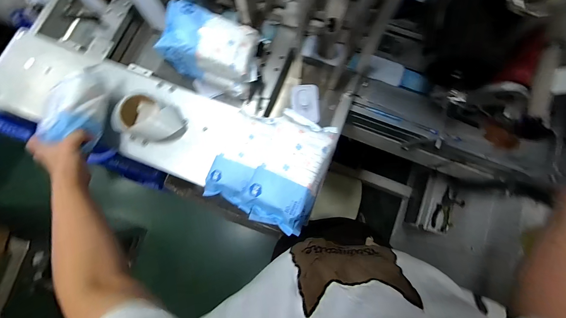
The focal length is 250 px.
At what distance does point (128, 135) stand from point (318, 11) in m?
0.477

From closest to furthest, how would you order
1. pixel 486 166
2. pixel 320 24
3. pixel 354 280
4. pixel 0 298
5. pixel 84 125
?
pixel 354 280
pixel 84 125
pixel 320 24
pixel 486 166
pixel 0 298

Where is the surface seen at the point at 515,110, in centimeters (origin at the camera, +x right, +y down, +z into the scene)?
(47.5, -9.9, 50.6)

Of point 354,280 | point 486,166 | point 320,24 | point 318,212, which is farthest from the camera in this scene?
point 318,212

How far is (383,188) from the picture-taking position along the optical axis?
4.008ft

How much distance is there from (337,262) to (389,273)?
0.061 metres

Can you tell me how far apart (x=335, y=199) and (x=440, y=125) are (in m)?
0.701

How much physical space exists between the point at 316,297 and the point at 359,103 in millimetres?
460

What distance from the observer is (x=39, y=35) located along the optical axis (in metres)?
0.591

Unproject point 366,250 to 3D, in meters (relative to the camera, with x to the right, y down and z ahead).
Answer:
(0.116, 0.127, 0.345)

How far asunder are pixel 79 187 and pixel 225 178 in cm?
23.6

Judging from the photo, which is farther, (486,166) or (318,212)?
(318,212)

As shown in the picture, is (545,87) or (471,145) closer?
(545,87)

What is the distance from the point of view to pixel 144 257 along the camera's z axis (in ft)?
4.540

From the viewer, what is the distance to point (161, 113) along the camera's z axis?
0.493 metres

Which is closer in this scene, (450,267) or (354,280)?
(354,280)

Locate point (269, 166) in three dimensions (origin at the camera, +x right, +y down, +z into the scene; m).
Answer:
(-0.022, 0.012, 0.396)

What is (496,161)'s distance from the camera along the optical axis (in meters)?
0.576

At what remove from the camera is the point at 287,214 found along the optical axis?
1.248 ft

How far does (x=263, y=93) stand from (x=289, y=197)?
27.3cm

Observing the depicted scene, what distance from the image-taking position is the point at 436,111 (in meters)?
0.572

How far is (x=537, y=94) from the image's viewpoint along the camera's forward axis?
0.468m

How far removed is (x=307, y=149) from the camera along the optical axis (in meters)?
0.394
